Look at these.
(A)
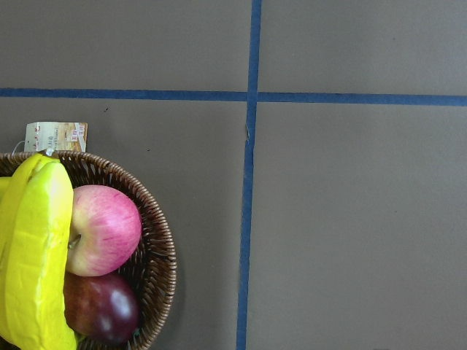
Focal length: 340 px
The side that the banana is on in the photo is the left.
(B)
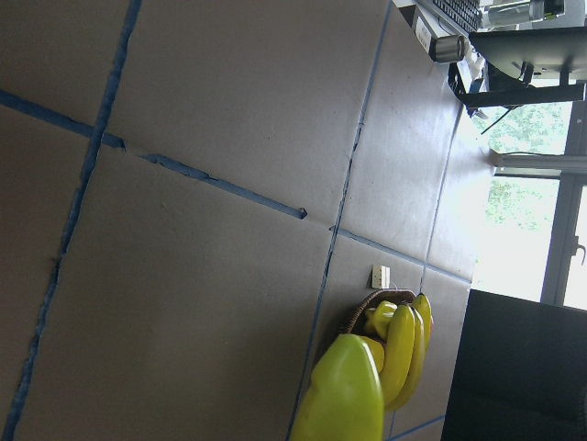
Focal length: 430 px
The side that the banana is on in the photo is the right.
